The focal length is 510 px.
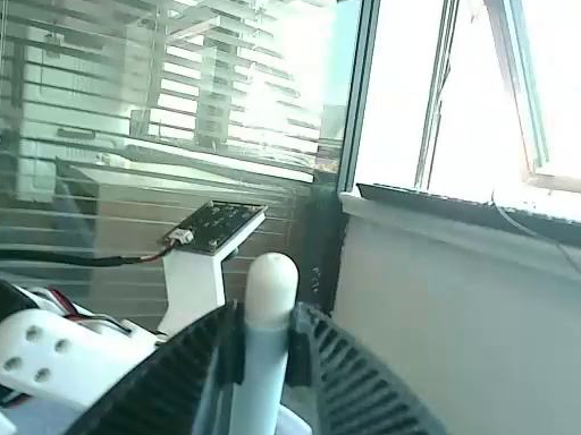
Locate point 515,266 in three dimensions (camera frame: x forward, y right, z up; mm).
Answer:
(584, 258, -56)

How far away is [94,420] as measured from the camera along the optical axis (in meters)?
0.09

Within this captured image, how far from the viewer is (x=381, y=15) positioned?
0.88m

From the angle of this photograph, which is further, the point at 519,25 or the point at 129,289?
the point at 519,25

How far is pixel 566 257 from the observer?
504mm

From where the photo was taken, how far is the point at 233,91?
0.80m

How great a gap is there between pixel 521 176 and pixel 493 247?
58.2 cm

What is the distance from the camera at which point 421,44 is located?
93.6cm

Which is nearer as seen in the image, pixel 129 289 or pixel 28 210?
pixel 28 210

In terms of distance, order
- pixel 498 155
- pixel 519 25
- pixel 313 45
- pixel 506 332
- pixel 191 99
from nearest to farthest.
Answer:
pixel 506 332 < pixel 191 99 < pixel 313 45 < pixel 519 25 < pixel 498 155

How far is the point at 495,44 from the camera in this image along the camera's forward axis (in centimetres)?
101.5

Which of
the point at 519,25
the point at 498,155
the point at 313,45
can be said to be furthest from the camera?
the point at 498,155

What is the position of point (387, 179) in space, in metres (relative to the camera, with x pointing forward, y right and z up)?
(0.944, 0.180, 0.070)

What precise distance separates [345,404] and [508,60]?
106.8 cm

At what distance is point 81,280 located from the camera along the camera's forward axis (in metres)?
0.75

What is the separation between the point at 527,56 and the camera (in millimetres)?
1007

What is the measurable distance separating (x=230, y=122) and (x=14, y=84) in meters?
0.30

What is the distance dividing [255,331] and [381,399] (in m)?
0.04

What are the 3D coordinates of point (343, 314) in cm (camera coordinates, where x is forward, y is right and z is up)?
(84.2, 8.7, -16.0)

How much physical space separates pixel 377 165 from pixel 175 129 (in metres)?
0.37

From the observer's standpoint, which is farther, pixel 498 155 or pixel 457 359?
pixel 498 155

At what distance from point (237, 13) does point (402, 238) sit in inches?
16.56

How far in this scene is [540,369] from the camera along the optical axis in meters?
0.55
